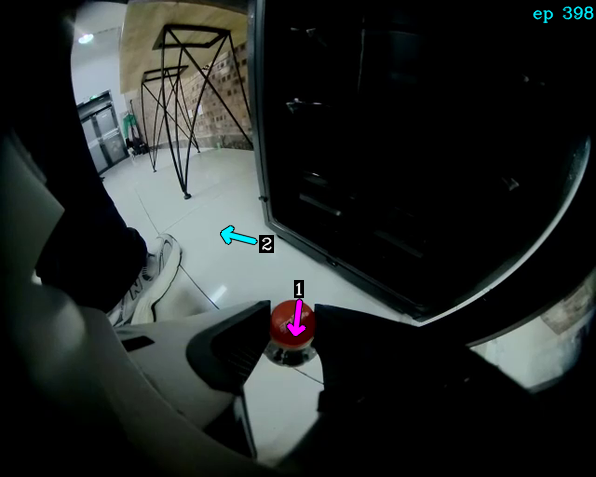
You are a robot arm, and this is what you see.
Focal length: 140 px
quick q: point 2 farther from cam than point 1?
yes
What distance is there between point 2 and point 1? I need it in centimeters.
35.5 cm
